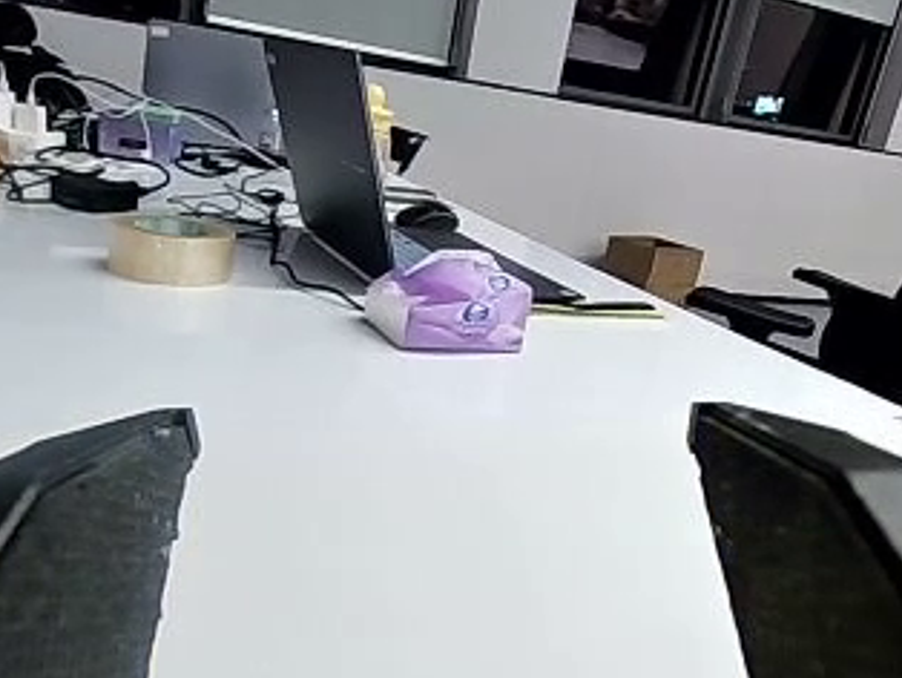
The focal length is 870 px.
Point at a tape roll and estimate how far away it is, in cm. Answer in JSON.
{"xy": [168, 245], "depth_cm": 77.1}
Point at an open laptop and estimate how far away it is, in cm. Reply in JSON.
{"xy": [326, 159], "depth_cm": 94.3}
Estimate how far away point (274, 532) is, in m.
0.411
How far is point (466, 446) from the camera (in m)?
0.548
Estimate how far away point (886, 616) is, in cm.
6.2
